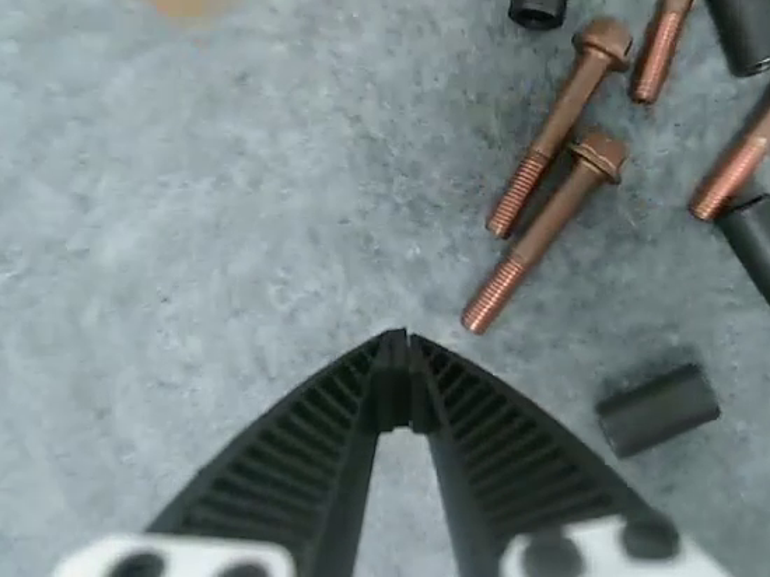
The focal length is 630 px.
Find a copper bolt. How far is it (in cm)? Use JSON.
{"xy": [602, 156], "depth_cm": 19.4}
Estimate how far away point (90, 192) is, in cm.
22.7
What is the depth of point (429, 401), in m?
0.11
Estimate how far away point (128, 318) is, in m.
0.22
